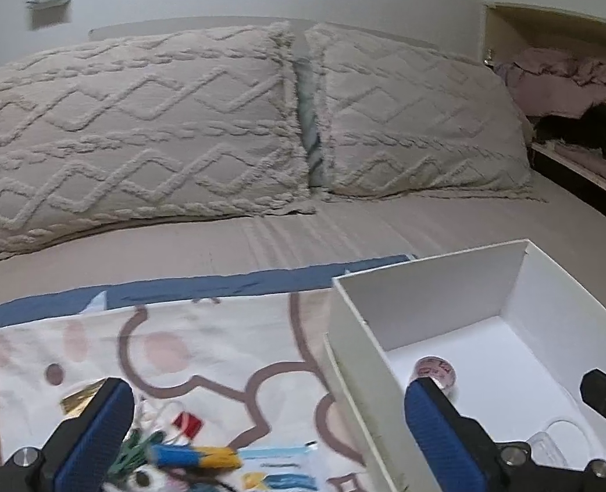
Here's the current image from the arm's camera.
Input: How far away from the viewer does point (309, 322) sit?
A. 37.8 cm B. 10.4 cm C. 19.8 cm D. 5.4 cm
Output: A
Input: How far away from the viewer does the bed located at (328, 232) sit?
A. 226.2 cm B. 95.7 cm C. 147.1 cm D. 62.3 cm
Output: D
Input: How far away from the viewer does the white packet located at (290, 489) sit?
A. 21.9 cm B. 6.1 cm C. 41.4 cm D. 11.6 cm
Output: A
Input: How far away from the viewer does the white box located at (362, 349) sit?
A. 5.3 cm B. 11.4 cm C. 24.7 cm D. 53.3 cm
Output: C
Input: How far away from the viewer does point (570, 286) sit?
A. 21.3 cm B. 30.7 cm
Output: B
Input: How far away from the viewer does point (383, 297) sit?
A. 16.4 cm B. 32.3 cm
Output: B
Input: Depth of point (222, 61) from the viewer?
A. 7.5 cm B. 58.3 cm C. 29.4 cm D. 14.9 cm
Output: B
